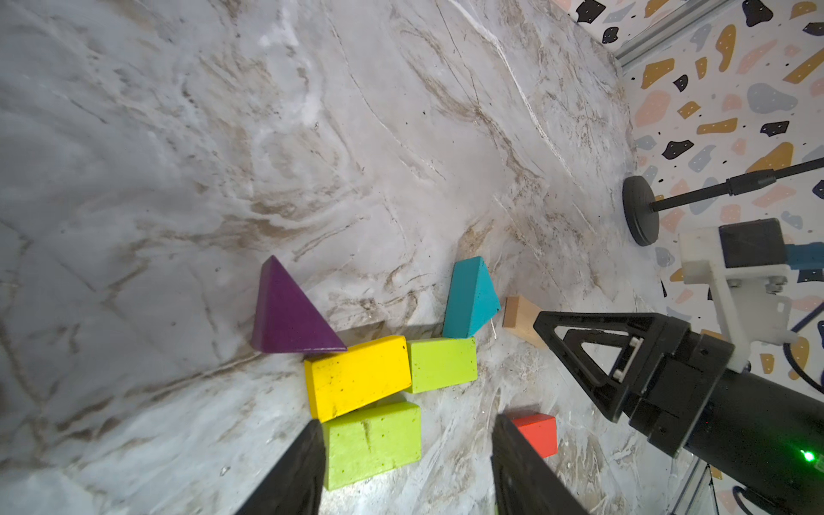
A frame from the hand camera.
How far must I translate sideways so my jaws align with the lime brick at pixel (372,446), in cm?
left 2.0cm
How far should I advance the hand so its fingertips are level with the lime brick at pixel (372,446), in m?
0.041m
